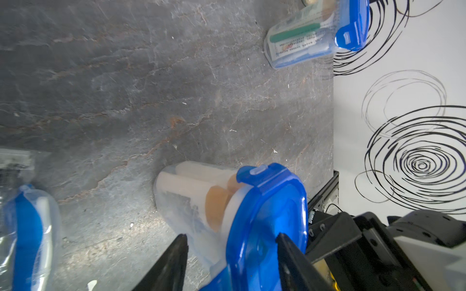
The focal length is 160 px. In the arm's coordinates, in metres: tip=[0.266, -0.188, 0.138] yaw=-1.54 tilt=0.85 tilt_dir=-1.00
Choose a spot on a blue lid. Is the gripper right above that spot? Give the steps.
Blue lid: at (267, 214)
Going straight down, the gripper lands at: (231, 239)
Gap right in the image ~ 0.014 m
Gap up in the image ~ 0.015 m
Image right, in the arm's axes = (cos(yaw), sin(yaw)) = (cos(-1.54), sin(-1.54)) = (0.031, -1.000)
Image up, in the arm's axes = (-sin(yaw), cos(yaw)) = (1.000, 0.031)
Move = gap right * image right + gap up * image up = 0.014 * (0.031, -1.000) + 0.015 * (1.000, 0.031) = (0.015, -0.014) m
Target = tip + move = (0.266, -0.188) + (0.015, -0.014) = (0.281, -0.202) m
Distance to move = sqrt(0.015**2 + (-0.014)**2) = 0.021 m
Lined up (within 0.02 m)? 0.021 >= 0.02, so no
